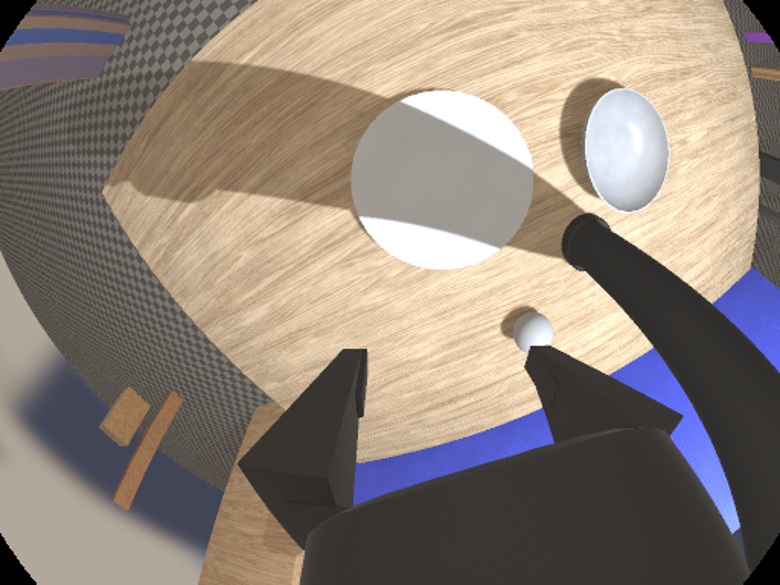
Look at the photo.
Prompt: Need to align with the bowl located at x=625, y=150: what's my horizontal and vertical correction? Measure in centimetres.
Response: right by 32.2, up by 14.7

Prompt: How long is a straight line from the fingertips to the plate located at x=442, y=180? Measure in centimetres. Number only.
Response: 28.3

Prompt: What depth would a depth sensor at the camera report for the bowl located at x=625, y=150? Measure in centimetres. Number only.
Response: 28.0

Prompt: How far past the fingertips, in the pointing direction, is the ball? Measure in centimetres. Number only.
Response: 24.8

